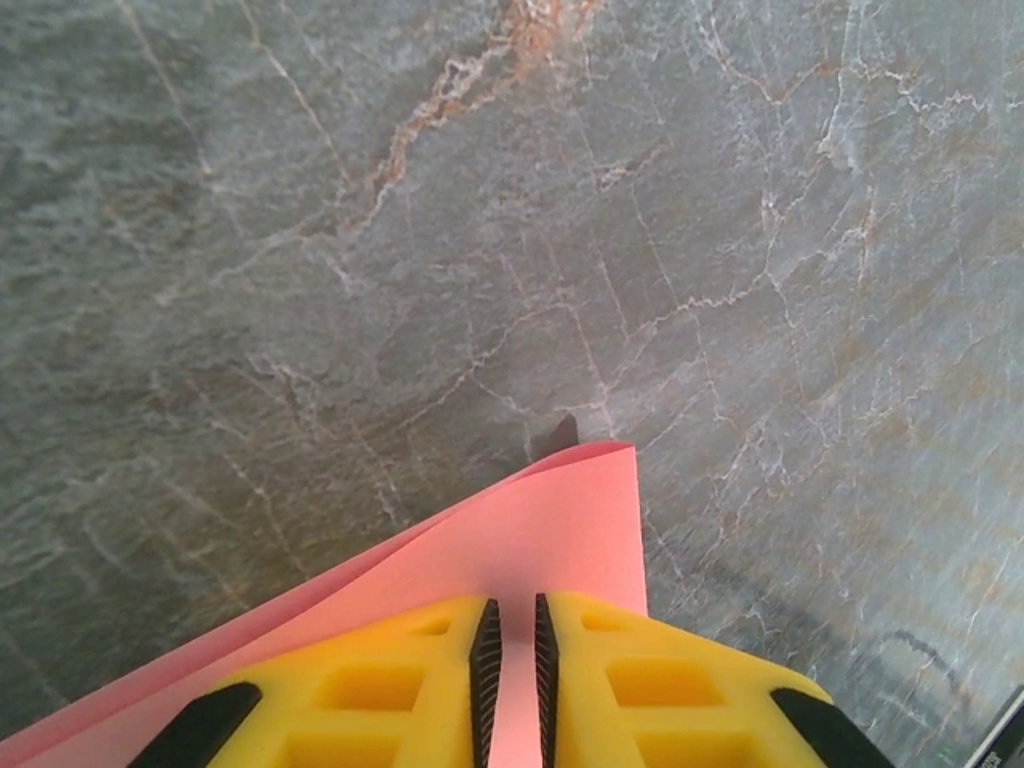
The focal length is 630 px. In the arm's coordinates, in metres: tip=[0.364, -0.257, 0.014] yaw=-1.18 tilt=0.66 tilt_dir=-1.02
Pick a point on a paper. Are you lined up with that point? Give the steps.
Paper: pixel (556, 527)
Spot straight below the gripper: (512, 618)
Error right in the image ≈ 0.008 m
Error up in the image ≈ 0.013 m
Image right, in the arm's axes = (cos(yaw), sin(yaw)) = (cos(-1.18), sin(-1.18)) = (0.381, -0.925)
Image up, in the arm's axes = (-sin(yaw), cos(yaw)) = (0.925, 0.381)
Move = error right * image right + error up * image up = 0.008 * (0.381, -0.925) + 0.013 * (0.925, 0.381) = (0.015, -0.002) m
Target = tip + move = (0.364, -0.257) + (0.015, -0.002) = (0.379, -0.259) m
Length of the move = sqrt(0.015^2 + (-0.002)^2) = 0.015 m
Lined up (within 0.02 m)? 0.015 < 0.02, so yes
